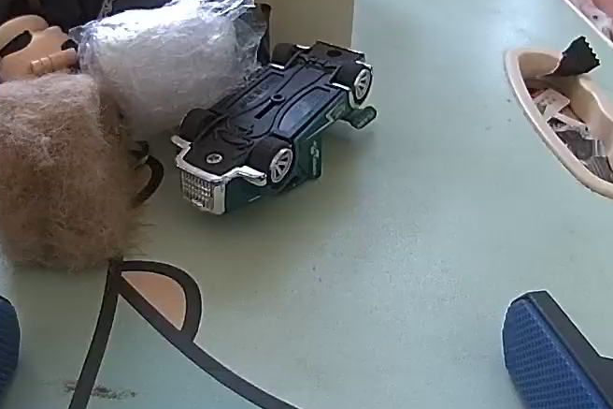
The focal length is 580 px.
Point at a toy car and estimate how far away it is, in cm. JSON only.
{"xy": [243, 149], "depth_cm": 13.8}
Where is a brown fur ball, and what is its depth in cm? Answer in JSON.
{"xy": [62, 208], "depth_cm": 12.2}
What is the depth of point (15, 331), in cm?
10.7
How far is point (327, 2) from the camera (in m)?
0.22
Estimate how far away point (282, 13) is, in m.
0.22
